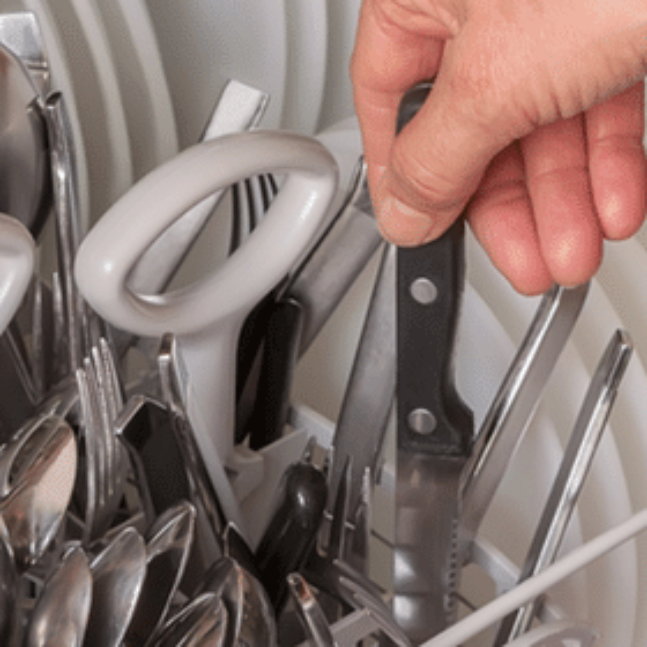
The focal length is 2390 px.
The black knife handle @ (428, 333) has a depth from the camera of 70.9 cm.
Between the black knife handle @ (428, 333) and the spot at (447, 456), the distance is 4.0 cm.
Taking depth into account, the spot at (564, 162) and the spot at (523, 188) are 1.5 cm apart.
